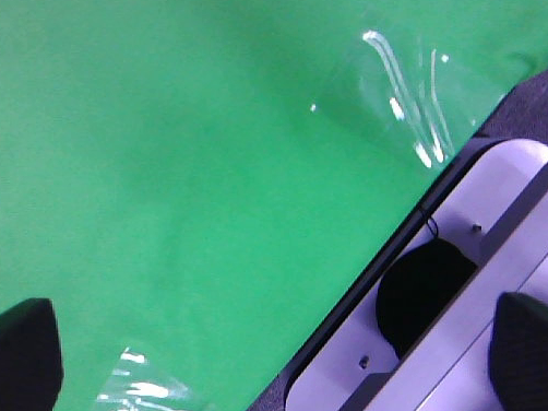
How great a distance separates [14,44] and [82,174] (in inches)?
2.85

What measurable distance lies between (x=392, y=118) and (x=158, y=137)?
0.123 m

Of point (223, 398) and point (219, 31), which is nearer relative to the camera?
point (219, 31)

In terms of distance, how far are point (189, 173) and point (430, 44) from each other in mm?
142

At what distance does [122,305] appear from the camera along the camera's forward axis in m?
0.295

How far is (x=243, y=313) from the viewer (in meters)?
0.298

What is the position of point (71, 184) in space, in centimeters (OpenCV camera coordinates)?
(-10.6, -1.1, 28.5)

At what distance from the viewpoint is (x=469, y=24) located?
0.275 m

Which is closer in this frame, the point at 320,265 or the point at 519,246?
the point at 519,246

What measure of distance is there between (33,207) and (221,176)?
9.9 cm

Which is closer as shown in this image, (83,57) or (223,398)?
(83,57)

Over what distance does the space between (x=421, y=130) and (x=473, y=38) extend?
53 millimetres

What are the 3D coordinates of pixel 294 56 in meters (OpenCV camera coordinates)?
(0.010, -0.077, 0.277)

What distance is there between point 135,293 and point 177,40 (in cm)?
13.5

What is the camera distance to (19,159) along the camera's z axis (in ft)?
0.926

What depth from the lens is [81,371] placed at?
30.0cm

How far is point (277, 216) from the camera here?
29.0 centimetres

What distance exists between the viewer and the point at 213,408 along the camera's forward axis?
306mm

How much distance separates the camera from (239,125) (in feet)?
0.926

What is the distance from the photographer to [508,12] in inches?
10.80

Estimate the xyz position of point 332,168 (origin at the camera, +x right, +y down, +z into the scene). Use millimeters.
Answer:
(31, -20, 287)
